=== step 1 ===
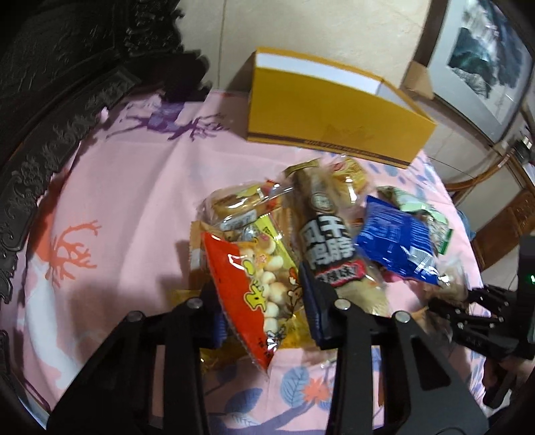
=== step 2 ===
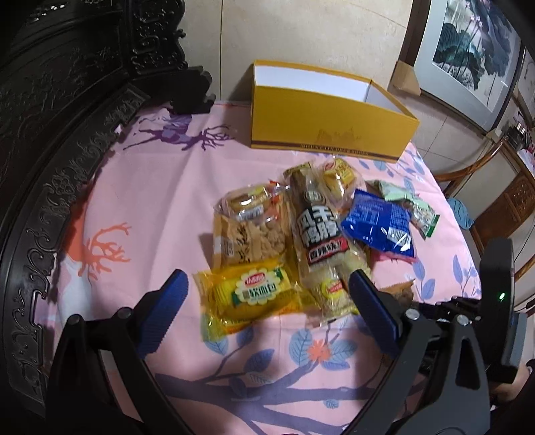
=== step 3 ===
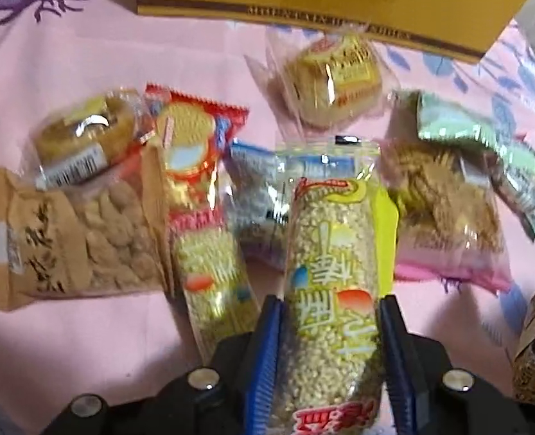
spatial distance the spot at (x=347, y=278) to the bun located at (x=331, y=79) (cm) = 14.6
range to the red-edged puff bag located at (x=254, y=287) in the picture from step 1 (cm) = 9.3
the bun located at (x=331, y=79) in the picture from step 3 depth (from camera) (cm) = 22.0
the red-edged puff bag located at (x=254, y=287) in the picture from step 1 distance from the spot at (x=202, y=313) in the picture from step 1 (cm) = 2.8
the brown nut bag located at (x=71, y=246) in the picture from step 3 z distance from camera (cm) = 14.8
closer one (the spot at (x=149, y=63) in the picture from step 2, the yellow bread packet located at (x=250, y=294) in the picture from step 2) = yellow bread packet located at (x=250, y=294) in the picture from step 2
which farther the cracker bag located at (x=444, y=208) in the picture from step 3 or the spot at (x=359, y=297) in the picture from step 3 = cracker bag located at (x=444, y=208) in the picture from step 3
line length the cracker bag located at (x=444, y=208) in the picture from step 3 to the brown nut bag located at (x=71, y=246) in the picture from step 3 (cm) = 18.4
